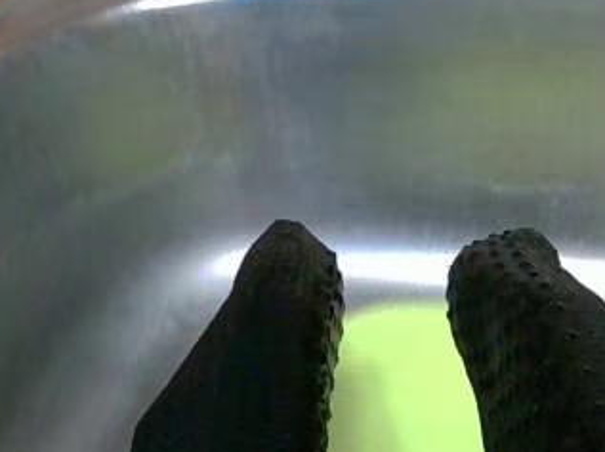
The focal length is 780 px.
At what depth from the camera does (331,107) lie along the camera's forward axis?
37.9 cm

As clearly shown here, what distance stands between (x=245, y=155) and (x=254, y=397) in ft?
1.10

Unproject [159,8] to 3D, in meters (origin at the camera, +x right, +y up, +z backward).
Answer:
(-0.067, 0.103, -0.357)

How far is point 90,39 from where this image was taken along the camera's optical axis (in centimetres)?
35.2

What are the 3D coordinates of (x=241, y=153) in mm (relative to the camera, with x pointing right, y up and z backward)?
(-32, 38, -398)

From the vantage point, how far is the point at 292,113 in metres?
0.38

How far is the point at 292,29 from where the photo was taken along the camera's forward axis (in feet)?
1.18

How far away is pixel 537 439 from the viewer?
0.232ft

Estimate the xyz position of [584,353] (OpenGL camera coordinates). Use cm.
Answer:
(2.7, -1.2, -7.1)

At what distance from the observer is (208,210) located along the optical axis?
0.41 meters

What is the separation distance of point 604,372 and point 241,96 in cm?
32.7

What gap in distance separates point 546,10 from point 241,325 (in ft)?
0.98

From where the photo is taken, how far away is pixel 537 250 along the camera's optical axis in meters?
0.10

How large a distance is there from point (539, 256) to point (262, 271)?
3.4 cm

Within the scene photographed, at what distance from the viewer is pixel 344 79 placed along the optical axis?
369 mm

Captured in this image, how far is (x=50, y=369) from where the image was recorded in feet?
1.19

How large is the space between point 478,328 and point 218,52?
0.30m
